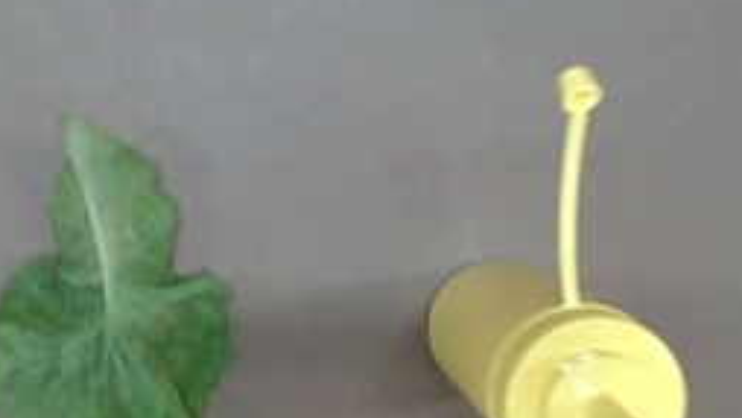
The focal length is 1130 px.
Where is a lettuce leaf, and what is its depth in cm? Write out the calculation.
Position in the image: (109, 323)
Opposite edges: (16, 272), (228, 357)
Span in the image = sqrt((228 - 16)^2 + (357 - 272)^2) = 228 px
True span ≈ 10.9 cm
Depth = focal length * true span / span in the image = 1130 * 10.9 / 228 = 54.0 cm
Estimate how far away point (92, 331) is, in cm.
52.9
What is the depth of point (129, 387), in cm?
53.5
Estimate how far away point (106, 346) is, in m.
0.531
